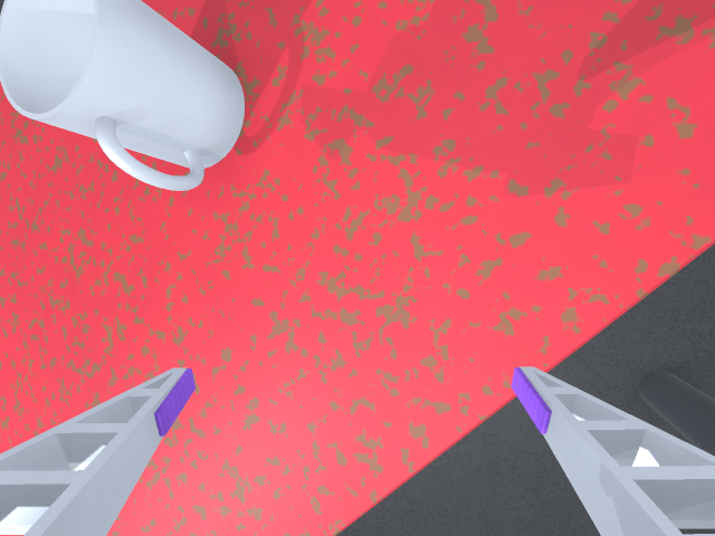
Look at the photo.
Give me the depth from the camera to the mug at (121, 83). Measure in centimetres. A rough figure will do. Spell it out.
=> nineteen centimetres
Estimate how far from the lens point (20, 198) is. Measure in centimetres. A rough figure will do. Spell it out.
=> thirty-eight centimetres
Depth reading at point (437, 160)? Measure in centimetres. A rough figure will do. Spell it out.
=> twenty-two centimetres
